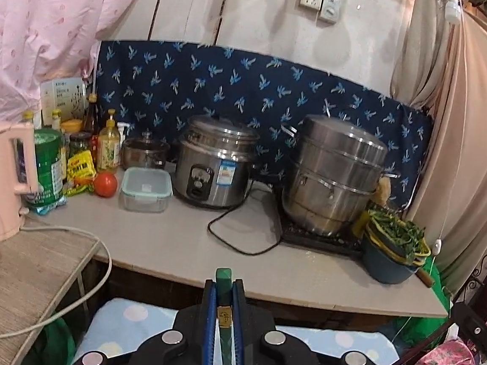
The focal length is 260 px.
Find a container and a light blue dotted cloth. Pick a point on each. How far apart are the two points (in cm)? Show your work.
Container: pixel (146, 189), depth ≈ 70.1 cm
Light blue dotted cloth: pixel (123, 323), depth ≈ 44.4 cm
Offset in the image plane ≈ 28.2 cm
Depth offset = 70.1 - 44.4 = 25.7 cm
Straight-line distance = √(offset in the image plane² + depth offset²) = √(28.2² + 25.7²) = 38.2 cm
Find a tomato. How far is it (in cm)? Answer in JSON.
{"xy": [106, 181], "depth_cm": 72.1}
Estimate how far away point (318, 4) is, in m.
0.74
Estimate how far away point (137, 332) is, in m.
0.44
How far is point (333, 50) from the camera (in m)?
0.86
